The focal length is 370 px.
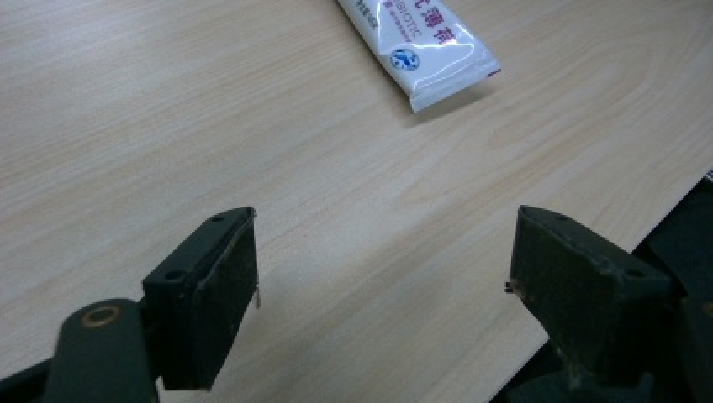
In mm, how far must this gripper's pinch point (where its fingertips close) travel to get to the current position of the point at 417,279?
25

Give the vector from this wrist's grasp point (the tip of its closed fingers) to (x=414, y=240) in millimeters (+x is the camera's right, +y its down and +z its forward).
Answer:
(11, 7, 17)

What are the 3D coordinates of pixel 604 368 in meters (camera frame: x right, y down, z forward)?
(0.044, 0.030, 0.065)

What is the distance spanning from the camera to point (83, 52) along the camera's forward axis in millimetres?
147

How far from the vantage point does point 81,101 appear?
0.137 m

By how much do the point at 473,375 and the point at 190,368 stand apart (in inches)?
3.36

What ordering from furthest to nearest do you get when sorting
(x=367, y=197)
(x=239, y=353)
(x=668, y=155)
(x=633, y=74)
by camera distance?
(x=633, y=74) > (x=668, y=155) > (x=367, y=197) > (x=239, y=353)

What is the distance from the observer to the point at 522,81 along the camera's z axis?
0.174 meters

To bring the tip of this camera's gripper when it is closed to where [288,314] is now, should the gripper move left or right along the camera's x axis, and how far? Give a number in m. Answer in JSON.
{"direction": "left", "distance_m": 0.031}

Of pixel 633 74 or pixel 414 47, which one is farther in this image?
pixel 633 74

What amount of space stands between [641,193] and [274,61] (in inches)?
6.57

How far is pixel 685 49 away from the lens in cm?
20.1

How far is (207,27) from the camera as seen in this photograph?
162 mm

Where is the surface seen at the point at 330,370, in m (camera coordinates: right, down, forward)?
(-0.008, 0.050, 0.109)

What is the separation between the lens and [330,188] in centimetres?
13.5

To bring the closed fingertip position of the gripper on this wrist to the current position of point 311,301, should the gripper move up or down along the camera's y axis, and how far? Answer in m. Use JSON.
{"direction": "down", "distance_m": 0.024}

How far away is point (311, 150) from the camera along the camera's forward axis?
141mm

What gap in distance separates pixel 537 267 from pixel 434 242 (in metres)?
0.051

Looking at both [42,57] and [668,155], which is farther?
[668,155]

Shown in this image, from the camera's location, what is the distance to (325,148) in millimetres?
142

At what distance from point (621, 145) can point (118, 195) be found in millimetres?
206

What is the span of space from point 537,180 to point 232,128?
0.124 m

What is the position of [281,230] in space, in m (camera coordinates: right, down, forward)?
(-0.026, 0.010, 0.126)

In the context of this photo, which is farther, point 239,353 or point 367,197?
point 367,197

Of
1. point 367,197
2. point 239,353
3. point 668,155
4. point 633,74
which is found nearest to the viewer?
point 239,353

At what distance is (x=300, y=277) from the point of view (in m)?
0.119

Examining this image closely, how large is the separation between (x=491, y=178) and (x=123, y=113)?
0.145 m
